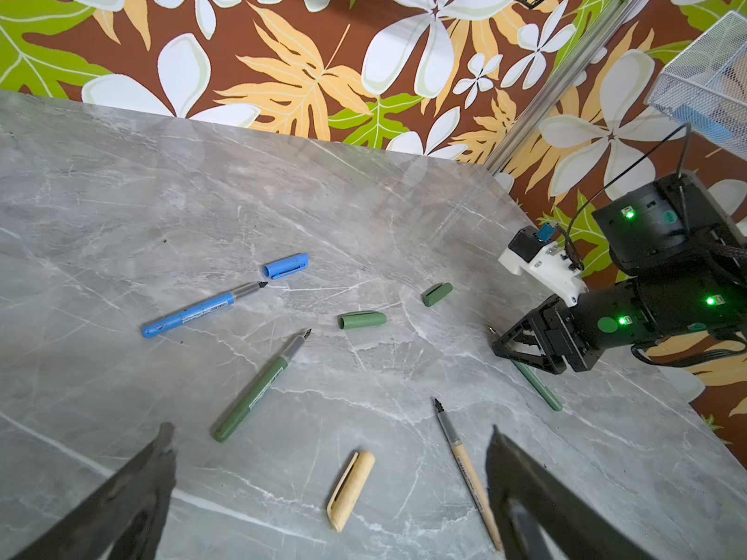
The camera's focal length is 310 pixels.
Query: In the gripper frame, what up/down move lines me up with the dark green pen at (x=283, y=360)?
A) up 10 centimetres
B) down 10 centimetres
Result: B)
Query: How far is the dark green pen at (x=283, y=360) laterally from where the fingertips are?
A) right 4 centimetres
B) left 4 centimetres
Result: B)
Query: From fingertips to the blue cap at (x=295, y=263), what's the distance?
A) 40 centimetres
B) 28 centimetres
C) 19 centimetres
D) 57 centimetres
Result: B)
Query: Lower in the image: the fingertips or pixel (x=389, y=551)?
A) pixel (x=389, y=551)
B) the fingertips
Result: A)
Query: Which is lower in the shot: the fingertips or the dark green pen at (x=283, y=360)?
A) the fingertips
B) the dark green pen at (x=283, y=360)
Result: A)
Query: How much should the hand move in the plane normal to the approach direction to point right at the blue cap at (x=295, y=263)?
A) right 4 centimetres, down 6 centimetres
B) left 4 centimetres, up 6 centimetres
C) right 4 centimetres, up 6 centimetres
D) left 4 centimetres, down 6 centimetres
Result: D)
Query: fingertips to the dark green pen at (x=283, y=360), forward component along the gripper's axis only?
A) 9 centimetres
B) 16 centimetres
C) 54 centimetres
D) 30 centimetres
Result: B)
